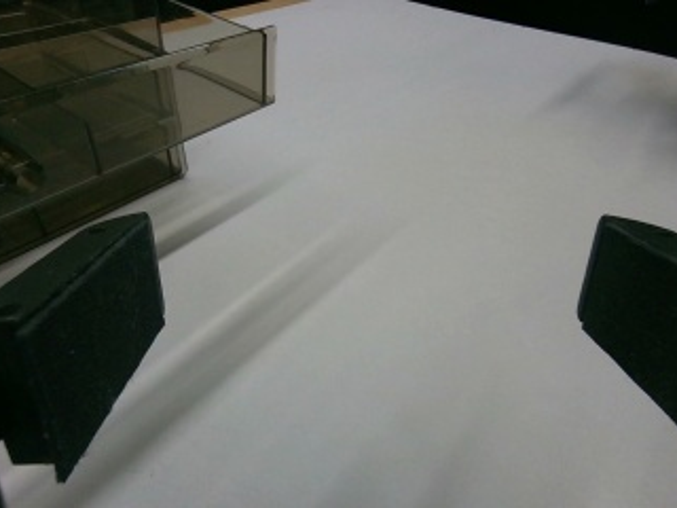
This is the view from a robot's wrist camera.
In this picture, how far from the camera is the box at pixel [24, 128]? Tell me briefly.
It's roughly 117 millimeters from the lens.
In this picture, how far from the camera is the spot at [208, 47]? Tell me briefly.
It's roughly 151 millimeters from the lens.
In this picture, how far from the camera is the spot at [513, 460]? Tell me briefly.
It's roughly 148 millimeters from the lens.
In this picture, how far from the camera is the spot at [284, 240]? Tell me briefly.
It's roughly 233 millimeters from the lens.
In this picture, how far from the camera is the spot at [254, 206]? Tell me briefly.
It's roughly 255 millimeters from the lens.
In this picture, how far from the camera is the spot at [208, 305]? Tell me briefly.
It's roughly 197 millimeters from the lens.
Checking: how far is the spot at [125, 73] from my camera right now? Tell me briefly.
About 132 millimeters from the camera.
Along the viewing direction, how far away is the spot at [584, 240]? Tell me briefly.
Depth: 243 millimeters.
